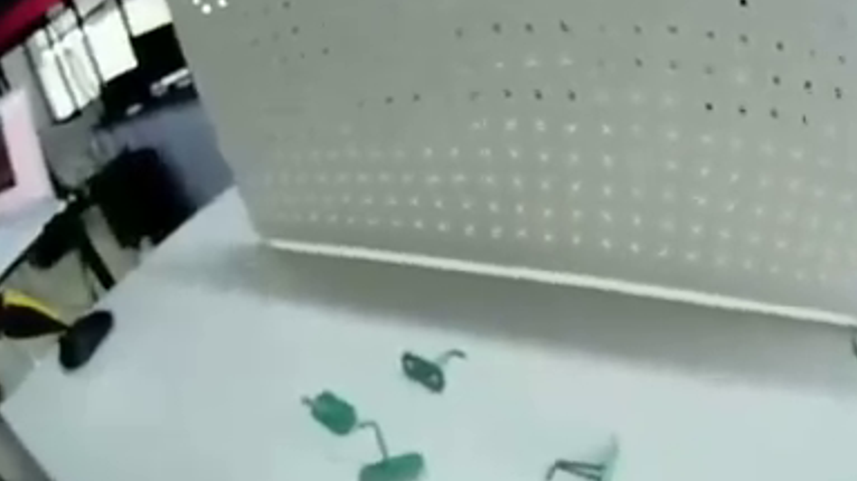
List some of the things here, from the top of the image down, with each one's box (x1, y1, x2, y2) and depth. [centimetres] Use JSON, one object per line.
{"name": "black monitor", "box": [132, 22, 188, 87], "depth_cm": 251.9}
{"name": "green pegboard hook", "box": [401, 349, 465, 394], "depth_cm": 35.6}

